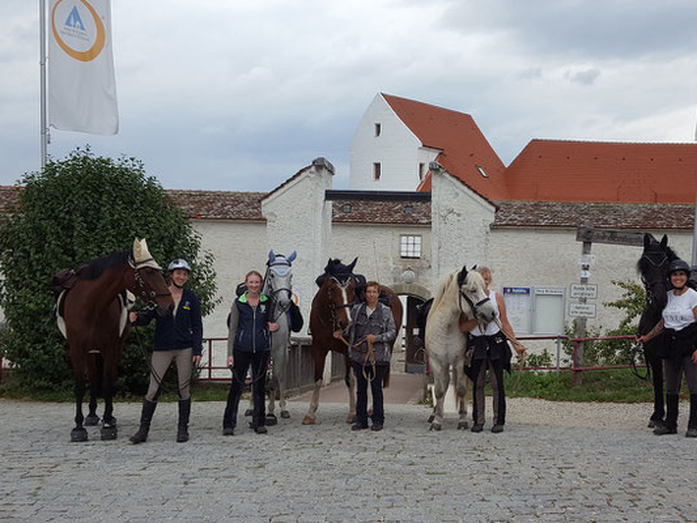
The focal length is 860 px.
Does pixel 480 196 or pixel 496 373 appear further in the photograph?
pixel 480 196

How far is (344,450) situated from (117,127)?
32.7 ft

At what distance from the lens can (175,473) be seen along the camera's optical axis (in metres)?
7.11

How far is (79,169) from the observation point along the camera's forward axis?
13.2 metres

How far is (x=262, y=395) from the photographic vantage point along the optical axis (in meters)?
9.41

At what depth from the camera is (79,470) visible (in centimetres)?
729

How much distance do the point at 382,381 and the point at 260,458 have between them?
2456 mm

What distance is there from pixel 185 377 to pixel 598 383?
8074 mm

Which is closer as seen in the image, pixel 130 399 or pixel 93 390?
pixel 93 390

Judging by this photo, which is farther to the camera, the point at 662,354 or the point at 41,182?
the point at 41,182

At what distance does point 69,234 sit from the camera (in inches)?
511

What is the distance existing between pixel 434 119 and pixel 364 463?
49647 millimetres

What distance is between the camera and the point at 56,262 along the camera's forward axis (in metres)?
12.8

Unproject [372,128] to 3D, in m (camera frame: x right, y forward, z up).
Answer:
(1.48, 53.76, 8.30)

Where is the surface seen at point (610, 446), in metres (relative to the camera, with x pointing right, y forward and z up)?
(2.58, 8.39, -1.82)

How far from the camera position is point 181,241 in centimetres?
1361

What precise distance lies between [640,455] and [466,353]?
2.35 metres

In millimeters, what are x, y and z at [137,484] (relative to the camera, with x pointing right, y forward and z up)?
(-1632, 6726, -1730)

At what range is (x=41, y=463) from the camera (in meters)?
7.57

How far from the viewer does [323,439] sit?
8857 mm

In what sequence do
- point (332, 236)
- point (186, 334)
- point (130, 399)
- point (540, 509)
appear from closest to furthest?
point (540, 509), point (186, 334), point (130, 399), point (332, 236)

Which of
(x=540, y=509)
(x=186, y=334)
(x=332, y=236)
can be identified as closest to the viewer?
(x=540, y=509)

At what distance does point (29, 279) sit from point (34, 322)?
2.13 feet
